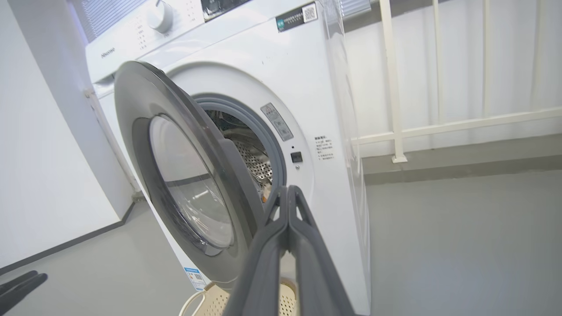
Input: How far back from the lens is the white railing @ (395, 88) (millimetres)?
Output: Around 996 mm.
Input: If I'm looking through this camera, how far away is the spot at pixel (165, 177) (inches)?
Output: Approximately 20.5 in.
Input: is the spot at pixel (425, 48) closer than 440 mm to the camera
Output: nope
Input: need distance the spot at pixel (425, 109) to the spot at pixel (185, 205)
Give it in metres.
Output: Around 1.119 m.
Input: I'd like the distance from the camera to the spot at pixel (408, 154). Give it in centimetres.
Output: Depth: 118.8 cm.
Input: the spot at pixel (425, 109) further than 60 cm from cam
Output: yep
